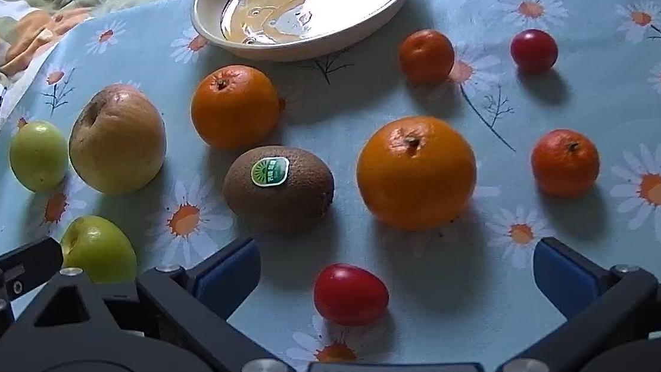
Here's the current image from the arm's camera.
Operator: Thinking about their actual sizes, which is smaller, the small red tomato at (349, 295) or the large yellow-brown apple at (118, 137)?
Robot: the small red tomato
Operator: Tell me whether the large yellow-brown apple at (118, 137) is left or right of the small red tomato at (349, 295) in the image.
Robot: left
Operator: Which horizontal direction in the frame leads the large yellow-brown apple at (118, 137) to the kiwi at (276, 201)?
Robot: right
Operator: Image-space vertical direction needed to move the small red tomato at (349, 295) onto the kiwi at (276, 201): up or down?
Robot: up
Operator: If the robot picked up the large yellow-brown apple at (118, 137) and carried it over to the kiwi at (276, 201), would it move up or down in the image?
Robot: down
